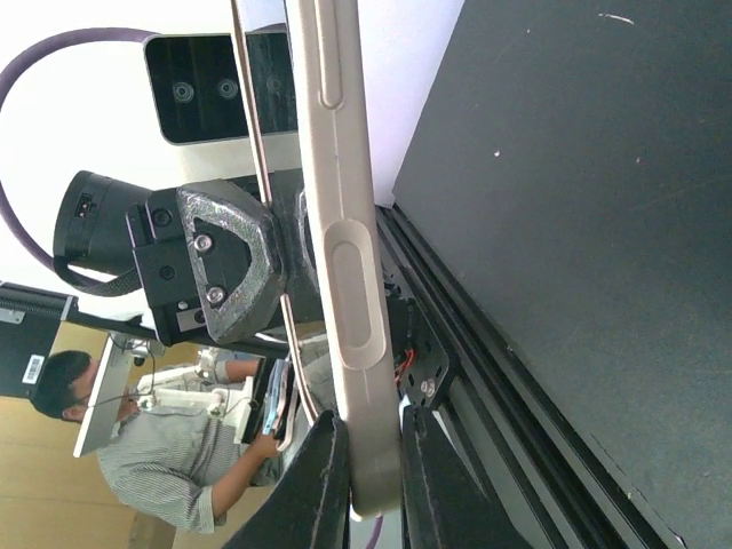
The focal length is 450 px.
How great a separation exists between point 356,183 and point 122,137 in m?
0.645

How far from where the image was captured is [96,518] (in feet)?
9.281

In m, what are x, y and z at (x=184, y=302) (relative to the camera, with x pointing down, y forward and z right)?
(0.012, 0.199, -0.079)

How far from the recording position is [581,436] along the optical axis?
0.242 metres

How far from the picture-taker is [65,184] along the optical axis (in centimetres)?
62.4

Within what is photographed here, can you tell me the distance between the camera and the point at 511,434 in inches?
11.37

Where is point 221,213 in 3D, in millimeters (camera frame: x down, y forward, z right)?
(-22, 157, -49)

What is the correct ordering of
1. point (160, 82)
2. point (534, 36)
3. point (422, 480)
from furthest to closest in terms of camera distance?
1. point (534, 36)
2. point (160, 82)
3. point (422, 480)

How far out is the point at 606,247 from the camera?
25.6 centimetres

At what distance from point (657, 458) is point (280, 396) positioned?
2.427 feet

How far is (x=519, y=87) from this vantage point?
387 millimetres

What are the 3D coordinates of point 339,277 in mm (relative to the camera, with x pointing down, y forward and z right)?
(0, 80, -4)

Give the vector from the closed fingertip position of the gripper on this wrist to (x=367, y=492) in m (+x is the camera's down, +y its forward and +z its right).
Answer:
(0.007, -0.013, -0.002)

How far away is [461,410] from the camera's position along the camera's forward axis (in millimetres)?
351

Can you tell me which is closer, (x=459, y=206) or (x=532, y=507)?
(x=532, y=507)

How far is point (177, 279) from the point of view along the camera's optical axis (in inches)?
7.69

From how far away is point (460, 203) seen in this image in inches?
17.52

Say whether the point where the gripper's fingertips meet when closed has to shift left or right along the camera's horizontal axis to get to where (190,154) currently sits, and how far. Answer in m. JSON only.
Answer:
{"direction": "left", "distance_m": 0.077}

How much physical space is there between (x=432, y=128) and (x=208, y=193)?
0.453 metres

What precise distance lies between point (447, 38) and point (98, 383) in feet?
2.917

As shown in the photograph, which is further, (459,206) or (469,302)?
(459,206)

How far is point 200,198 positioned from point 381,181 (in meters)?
0.572

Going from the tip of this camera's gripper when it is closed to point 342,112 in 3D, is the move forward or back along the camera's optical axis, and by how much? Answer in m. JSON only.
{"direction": "back", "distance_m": 0.020}

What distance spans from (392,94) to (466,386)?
46.8 centimetres

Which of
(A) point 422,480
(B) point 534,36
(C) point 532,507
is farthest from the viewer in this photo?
(B) point 534,36

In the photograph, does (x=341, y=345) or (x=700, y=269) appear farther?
(x=700, y=269)

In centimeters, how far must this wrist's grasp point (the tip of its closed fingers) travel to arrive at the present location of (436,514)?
4.1
